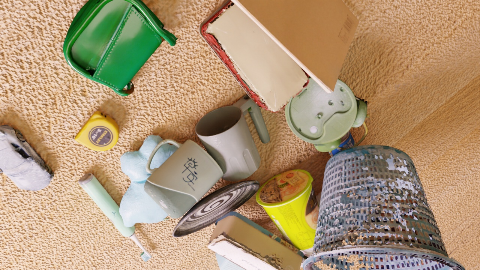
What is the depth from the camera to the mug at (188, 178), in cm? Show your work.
Opposite edges: (151, 198), (202, 148)
Actual size across the line of sight ≈ 11.5 cm
Size in the image = √((202 - 151)² + (198 - 148)²) = 71 px
Focal length ≈ 340 px
Depth = focal length × actual size / size in the image = 340 × 11.5 / 71 = 55.1 cm
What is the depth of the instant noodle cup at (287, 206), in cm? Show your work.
Opposite edges: (304, 170), (304, 253)
Actual size across the line of sight ≈ 15.8 cm
Size in the image = 253 - 170 = 83 px
Depth = focal length × actual size / size in the image = 340 × 15.8 / 83 = 64.7 cm
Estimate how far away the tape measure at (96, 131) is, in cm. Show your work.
Opposite edges: (112, 118), (89, 148)
Actual size across the line of sight ≈ 6.0 cm
Size in the image = √((112 - 89)² + (148 - 118)²) = 38 px
Depth = focal length × actual size / size in the image = 340 × 6.0 / 38 = 53.7 cm
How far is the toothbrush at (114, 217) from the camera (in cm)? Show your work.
Opposite edges: (82, 176), (151, 257)
Actual size across the line of sight ≈ 19.5 cm
Size in the image = √((151 - 82)² + (257 - 176)²) = 106 px
Depth = focal length × actual size / size in the image = 340 × 19.5 / 106 = 62.5 cm
